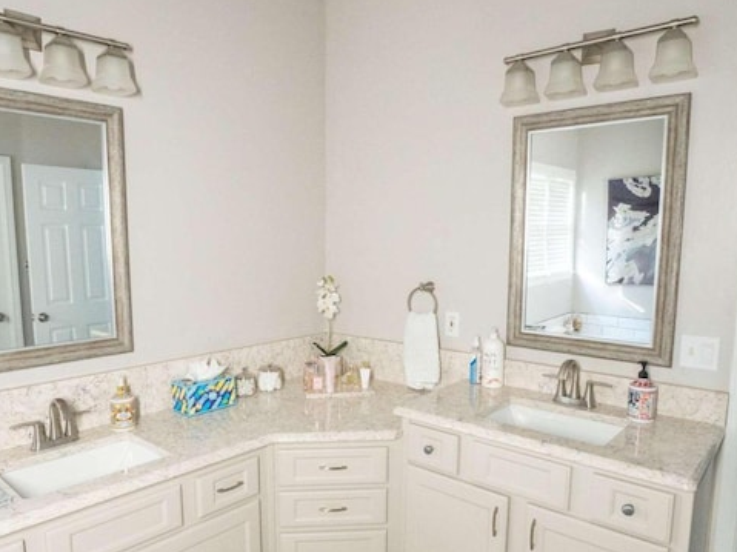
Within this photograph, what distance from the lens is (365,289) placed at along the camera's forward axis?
2972 millimetres

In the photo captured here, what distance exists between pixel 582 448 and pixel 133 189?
6.06 ft

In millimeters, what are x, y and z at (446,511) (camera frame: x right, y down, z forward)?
(288, 871, 2114)

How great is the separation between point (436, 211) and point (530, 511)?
134 cm

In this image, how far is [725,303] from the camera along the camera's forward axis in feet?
6.65

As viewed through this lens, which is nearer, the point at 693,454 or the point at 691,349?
the point at 693,454

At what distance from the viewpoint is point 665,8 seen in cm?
210

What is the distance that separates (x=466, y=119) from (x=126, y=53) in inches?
55.1

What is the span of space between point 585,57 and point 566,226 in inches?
24.3

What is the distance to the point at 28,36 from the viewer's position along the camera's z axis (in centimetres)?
189

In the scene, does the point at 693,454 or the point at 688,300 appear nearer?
the point at 693,454

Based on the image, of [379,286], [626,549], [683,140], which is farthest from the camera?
[379,286]

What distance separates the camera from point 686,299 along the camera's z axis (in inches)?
82.6

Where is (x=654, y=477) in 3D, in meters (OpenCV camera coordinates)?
(0.81, 0.57, 1.67)

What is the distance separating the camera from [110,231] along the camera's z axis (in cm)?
214

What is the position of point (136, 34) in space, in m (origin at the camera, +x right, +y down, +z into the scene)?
(-0.90, -0.93, 2.23)

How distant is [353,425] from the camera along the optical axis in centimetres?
224

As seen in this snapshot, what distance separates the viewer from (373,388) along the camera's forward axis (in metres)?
2.76

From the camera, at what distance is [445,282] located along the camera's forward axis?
2.68 meters

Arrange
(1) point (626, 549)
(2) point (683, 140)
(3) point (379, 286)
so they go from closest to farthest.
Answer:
1. (1) point (626, 549)
2. (2) point (683, 140)
3. (3) point (379, 286)

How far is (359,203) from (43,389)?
1.67 metres

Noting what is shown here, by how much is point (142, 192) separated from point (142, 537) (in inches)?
50.1
